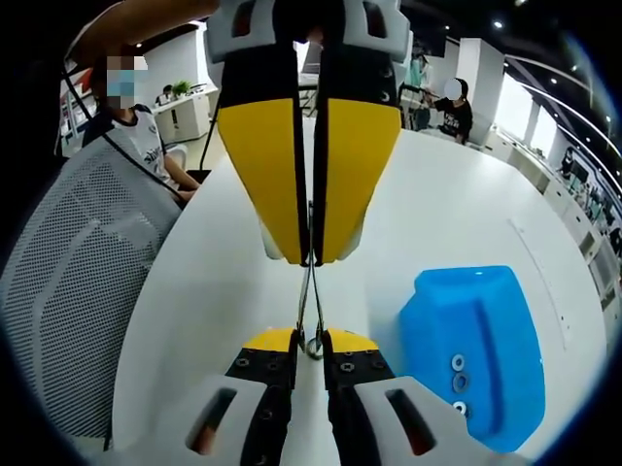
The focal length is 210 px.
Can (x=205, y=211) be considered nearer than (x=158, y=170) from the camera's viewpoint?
Yes

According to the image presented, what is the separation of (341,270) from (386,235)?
0.241 feet

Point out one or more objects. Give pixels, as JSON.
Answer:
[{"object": "small ring", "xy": [313, 348]}, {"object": "tweezers", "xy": [310, 292]}]

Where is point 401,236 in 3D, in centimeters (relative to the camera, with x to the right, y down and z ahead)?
(10.3, -0.2, 22.3)

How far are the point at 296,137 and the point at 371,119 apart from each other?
0.82 inches

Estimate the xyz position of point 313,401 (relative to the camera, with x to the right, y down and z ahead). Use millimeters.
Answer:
(0, 113, 109)

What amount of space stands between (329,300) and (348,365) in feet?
0.317

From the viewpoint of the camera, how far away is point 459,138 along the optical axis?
1.462 meters

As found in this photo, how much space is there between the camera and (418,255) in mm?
203

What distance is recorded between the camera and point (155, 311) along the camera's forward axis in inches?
5.61

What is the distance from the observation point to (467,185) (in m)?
0.336

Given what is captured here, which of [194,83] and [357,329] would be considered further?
[194,83]

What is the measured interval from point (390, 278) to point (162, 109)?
11.020ft

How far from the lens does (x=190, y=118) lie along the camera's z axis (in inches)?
93.94

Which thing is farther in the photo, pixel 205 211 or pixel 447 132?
pixel 447 132

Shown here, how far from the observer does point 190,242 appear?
0.204 m

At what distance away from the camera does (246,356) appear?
2.87 inches

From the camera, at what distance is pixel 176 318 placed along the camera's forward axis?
0.142 meters
